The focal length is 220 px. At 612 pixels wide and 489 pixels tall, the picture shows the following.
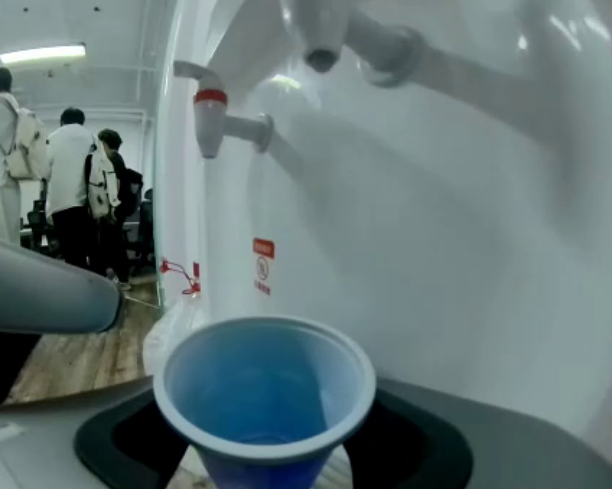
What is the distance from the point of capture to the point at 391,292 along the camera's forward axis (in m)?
0.087

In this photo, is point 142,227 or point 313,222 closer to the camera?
point 313,222

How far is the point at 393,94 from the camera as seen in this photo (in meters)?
0.082

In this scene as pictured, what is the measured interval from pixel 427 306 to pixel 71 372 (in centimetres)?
126.1

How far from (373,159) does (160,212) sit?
0.640 m

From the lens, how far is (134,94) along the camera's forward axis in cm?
253.4

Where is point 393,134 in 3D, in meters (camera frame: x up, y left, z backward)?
(0.044, -0.036, -0.085)

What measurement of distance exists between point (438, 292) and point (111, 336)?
57.39 inches

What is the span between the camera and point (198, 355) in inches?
2.76

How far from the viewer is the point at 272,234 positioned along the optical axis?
156mm

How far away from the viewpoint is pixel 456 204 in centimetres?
6.8

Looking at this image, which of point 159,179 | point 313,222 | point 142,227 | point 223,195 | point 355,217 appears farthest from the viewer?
point 142,227

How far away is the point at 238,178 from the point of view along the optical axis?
19.1 cm

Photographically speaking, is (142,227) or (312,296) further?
(142,227)

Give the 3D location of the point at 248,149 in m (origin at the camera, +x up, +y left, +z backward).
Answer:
(0.082, 0.046, -0.176)

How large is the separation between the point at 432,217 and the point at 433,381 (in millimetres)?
60

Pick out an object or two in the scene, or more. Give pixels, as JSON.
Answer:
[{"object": "blue cup", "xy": [263, 394]}]

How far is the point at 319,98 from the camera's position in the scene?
0.375 ft
